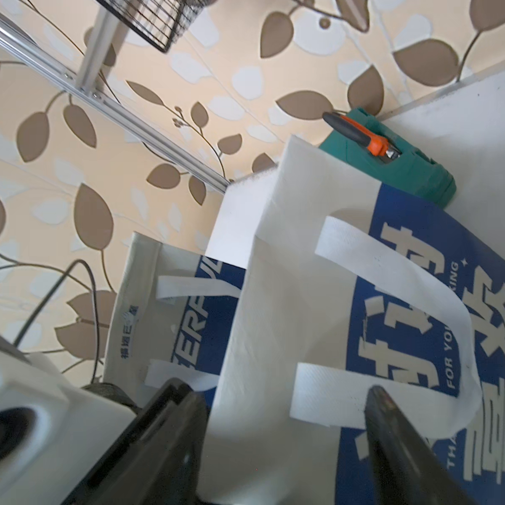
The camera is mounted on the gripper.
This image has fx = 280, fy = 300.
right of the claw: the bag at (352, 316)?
Yes
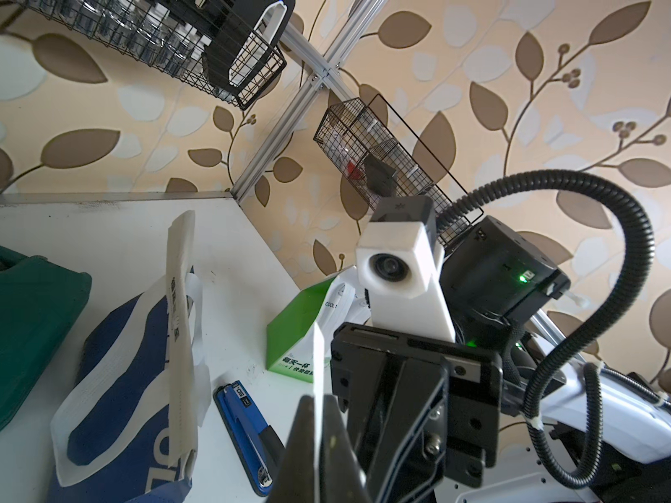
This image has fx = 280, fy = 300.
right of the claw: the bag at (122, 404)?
No
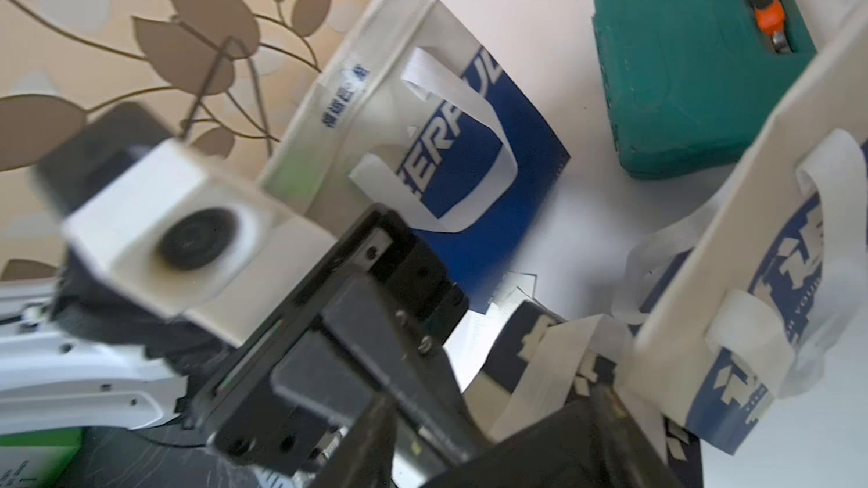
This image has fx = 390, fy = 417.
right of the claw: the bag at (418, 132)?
No
